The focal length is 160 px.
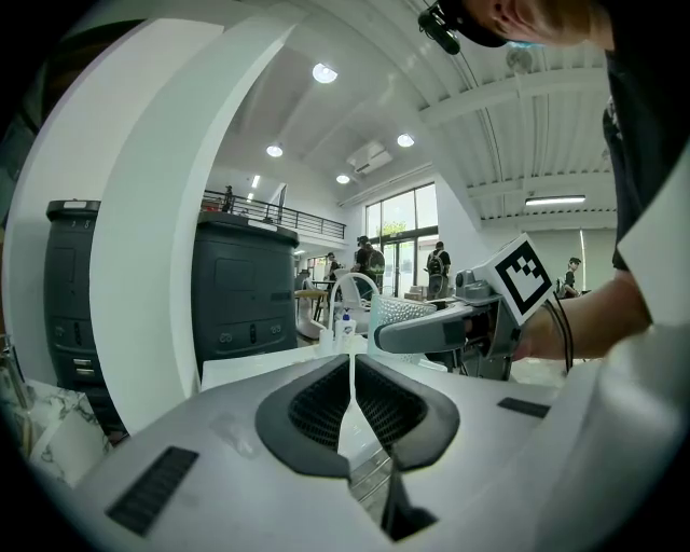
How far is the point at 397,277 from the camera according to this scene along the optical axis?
5865 millimetres

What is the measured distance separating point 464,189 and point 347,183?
5.645m

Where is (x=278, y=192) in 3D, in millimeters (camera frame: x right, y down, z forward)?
(-2638, -3205, 5602)

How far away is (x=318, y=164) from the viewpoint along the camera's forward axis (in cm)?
545.9

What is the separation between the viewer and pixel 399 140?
378.6 cm

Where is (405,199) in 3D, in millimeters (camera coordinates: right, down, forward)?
(2194, -2833, 5582)

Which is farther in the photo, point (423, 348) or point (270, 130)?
point (270, 130)

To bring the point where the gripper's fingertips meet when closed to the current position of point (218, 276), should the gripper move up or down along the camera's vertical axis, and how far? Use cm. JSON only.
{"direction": "up", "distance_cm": 4.9}

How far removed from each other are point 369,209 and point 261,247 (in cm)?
695.9

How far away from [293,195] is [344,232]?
9.181ft

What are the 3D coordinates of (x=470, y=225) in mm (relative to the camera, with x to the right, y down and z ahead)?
(3400, -1372, 3762)

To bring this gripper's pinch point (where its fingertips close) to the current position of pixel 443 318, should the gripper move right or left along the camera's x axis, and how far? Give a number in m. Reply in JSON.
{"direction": "right", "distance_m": 0.073}

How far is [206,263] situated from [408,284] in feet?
18.736

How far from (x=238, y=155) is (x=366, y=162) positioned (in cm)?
414.7

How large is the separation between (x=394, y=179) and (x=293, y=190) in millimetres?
3736

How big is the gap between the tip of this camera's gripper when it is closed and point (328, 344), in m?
0.561

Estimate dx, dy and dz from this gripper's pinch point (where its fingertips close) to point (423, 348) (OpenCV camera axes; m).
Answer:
(0.058, 0.010, 0.017)

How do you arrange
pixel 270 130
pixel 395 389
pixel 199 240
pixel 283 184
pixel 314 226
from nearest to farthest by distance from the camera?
pixel 395 389
pixel 199 240
pixel 270 130
pixel 283 184
pixel 314 226

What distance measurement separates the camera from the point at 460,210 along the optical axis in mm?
3923

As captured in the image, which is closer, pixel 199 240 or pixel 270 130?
pixel 199 240

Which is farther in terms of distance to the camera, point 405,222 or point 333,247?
point 333,247

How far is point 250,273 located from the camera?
0.617 metres

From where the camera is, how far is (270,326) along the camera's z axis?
68.8 centimetres

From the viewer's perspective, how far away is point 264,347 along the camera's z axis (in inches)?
25.82

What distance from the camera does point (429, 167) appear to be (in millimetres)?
4334

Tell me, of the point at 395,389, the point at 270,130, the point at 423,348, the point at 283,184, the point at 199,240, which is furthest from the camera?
the point at 283,184

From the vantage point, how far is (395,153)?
4.621 metres
